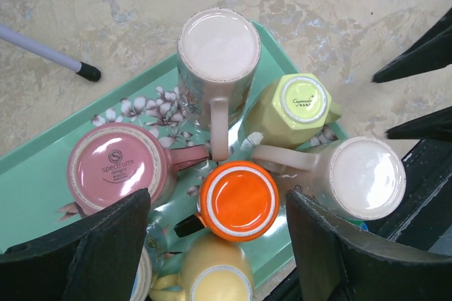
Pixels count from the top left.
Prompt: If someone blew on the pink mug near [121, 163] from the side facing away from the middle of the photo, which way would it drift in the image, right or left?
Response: right

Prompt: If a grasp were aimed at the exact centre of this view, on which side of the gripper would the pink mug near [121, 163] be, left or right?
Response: left

